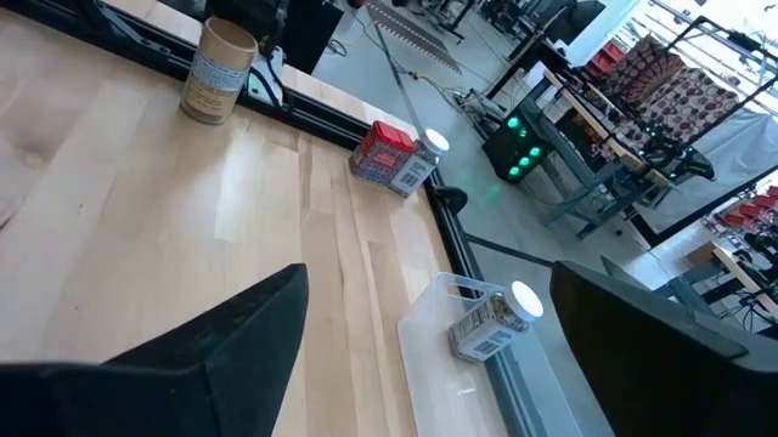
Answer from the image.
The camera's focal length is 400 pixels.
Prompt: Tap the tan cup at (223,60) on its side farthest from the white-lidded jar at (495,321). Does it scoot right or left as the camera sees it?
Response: right

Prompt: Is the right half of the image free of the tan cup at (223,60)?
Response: yes

